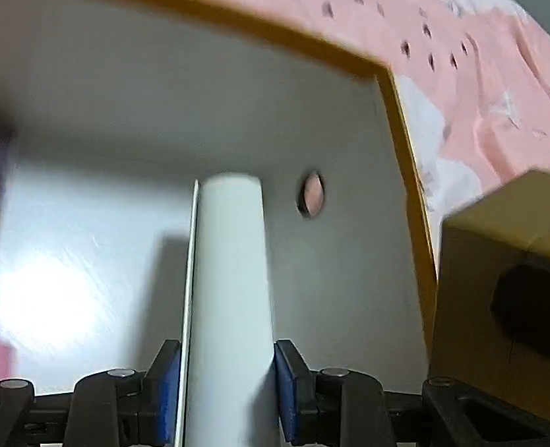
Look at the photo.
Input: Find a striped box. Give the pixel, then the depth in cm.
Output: The camera can't see the striped box from here.
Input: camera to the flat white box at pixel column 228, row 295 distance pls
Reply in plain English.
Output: 15.9 centimeters from the camera.
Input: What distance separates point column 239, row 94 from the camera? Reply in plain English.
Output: 20.7 centimeters.
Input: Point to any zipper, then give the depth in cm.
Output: I don't see the zipper anywhere in the frame.
